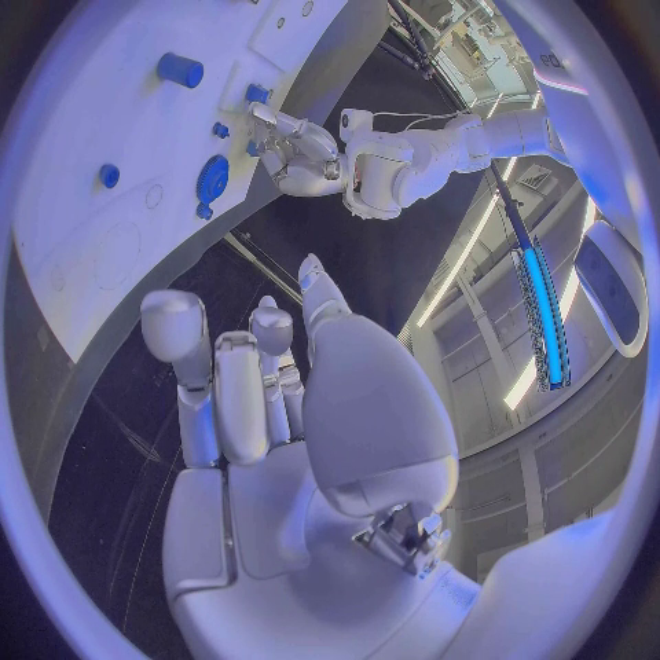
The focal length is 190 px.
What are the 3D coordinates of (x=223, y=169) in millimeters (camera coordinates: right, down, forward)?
(-141, -180, 200)

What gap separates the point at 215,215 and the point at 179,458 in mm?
666

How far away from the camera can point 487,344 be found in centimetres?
176.9

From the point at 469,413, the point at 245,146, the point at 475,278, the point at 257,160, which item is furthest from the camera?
the point at 475,278

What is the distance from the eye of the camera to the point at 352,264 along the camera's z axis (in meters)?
1.160

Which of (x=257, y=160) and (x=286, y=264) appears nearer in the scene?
(x=257, y=160)

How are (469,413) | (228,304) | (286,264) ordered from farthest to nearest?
(469,413)
(286,264)
(228,304)

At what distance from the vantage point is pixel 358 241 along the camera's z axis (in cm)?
110.6

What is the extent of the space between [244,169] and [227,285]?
0.558m

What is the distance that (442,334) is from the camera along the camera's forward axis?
2621mm

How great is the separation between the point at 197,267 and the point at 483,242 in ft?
13.523

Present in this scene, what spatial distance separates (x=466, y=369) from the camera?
2188mm

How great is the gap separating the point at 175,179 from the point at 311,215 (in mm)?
940

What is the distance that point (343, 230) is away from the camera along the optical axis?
105.6 centimetres

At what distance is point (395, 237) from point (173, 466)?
149.3 cm

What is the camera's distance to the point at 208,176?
18.3cm

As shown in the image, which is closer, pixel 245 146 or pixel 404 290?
pixel 245 146

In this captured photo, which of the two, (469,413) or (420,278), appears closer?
(420,278)

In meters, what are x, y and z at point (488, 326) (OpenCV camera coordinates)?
(2.091, -0.033, 1.798)

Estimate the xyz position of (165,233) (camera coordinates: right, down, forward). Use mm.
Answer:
(-203, -100, 173)

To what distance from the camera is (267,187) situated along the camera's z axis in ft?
1.517

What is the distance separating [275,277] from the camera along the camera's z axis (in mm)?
942

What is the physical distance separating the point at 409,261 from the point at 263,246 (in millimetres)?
964
